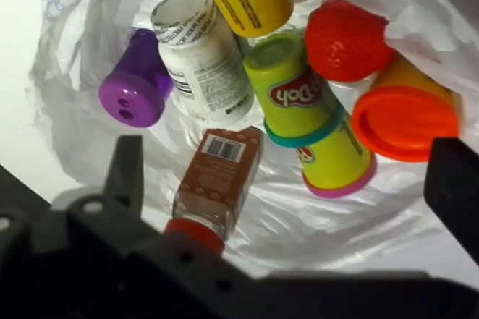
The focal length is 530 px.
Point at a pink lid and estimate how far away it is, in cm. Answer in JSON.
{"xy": [341, 191], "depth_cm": 34.0}
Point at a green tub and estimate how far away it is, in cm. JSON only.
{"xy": [293, 100], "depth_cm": 30.1}
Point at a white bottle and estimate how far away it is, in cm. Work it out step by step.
Location: (204, 64)
Edge pixels: (168, 71), (238, 45)
Apparent size = √((238 - 168)² + (71 - 45)²) = 75 px
Actual size ≈ 4.4 cm
Depth = focal length · actual size / apparent size = 530 · 4.4 / 75 = 31.1 cm
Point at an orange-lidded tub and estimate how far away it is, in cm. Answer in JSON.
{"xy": [404, 121], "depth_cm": 26.7}
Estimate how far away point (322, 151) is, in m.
0.327
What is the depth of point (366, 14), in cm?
25.8
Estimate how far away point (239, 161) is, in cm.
38.3
